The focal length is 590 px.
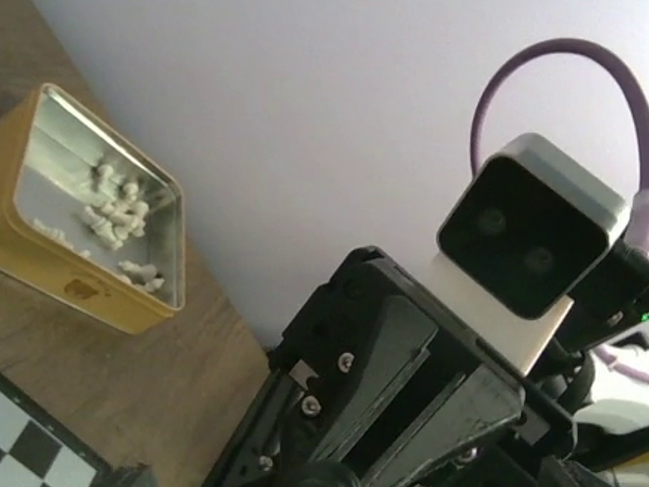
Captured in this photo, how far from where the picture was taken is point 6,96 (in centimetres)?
58.5

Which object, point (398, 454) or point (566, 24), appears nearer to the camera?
point (398, 454)

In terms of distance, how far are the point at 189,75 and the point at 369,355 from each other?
2.154 feet

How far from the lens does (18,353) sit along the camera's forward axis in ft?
1.47

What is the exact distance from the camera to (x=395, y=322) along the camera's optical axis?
0.592ft

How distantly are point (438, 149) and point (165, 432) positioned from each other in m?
0.45

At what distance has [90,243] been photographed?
0.57m

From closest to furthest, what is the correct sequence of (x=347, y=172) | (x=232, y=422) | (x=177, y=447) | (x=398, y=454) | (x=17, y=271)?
(x=398, y=454) < (x=17, y=271) < (x=177, y=447) < (x=232, y=422) < (x=347, y=172)

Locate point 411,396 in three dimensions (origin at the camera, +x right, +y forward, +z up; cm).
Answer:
(2.9, 18.8, -5.1)

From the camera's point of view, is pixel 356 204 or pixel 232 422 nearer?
pixel 232 422

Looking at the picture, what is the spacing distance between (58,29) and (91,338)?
44.9 centimetres

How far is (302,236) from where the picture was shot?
2.561 ft

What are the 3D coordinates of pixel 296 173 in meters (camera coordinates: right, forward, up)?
(-0.035, 0.759, 0.089)

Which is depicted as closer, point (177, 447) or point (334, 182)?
point (177, 447)

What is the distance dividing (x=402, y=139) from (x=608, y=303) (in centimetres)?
56.7

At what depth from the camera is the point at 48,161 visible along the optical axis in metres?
0.59

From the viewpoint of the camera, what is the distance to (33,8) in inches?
27.49

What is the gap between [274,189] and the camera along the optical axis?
2.527 feet

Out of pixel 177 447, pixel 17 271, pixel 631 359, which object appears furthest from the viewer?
pixel 177 447

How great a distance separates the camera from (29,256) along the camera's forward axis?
1.535 feet

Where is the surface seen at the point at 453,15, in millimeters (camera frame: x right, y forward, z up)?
(146, 672, 257)

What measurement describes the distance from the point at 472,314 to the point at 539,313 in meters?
0.03

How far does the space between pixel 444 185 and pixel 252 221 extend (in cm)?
25.6
